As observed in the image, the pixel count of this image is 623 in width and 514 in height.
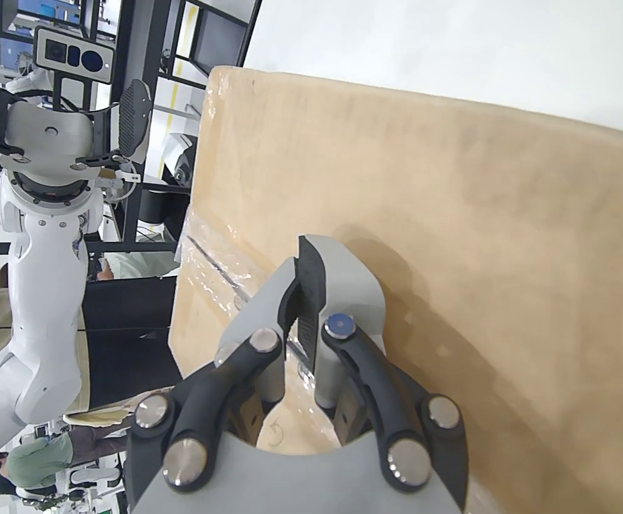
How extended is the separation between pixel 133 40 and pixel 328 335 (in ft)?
2.548

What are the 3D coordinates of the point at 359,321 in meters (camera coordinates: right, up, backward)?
(0.014, -0.020, -0.090)

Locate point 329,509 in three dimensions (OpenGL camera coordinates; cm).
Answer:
(0.3, -4.4, -5.3)

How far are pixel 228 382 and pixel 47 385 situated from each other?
0.503 metres

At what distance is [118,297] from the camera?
739mm

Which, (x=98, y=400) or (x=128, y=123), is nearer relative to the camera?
(x=128, y=123)

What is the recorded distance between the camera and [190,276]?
226 mm

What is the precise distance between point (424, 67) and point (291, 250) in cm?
21.4

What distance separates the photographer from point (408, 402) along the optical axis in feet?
0.225

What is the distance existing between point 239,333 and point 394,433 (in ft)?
0.159

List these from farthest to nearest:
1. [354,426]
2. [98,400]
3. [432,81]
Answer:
[98,400] → [432,81] → [354,426]

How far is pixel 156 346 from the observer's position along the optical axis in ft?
2.559

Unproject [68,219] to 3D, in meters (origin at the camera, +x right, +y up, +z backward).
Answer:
(-0.263, 0.038, -0.317)

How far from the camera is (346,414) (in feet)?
0.264

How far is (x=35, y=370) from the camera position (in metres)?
0.391

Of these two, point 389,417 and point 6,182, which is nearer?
point 389,417

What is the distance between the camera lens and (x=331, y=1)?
1.058 ft

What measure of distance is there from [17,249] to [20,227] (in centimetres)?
3.0

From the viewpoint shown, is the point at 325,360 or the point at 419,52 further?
the point at 419,52

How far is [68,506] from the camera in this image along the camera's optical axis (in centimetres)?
275.0

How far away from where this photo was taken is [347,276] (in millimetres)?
95

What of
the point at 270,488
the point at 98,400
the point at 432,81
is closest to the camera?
the point at 270,488

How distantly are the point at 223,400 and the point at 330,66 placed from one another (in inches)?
14.29
